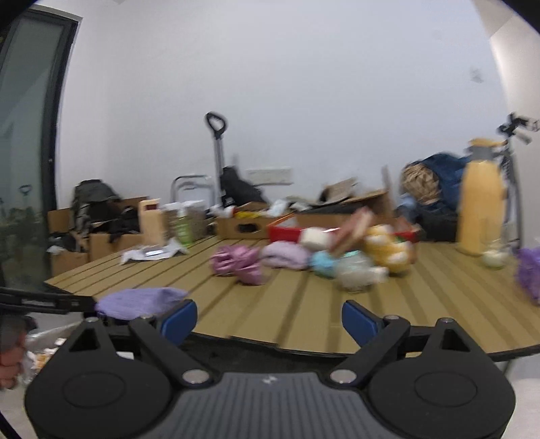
[INFO] the surface at column 298, row 278 distance to camera: 44.1 centimetres
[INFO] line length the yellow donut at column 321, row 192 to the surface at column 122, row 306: yellow donut not found
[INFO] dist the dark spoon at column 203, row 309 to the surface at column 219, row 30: not in this picture
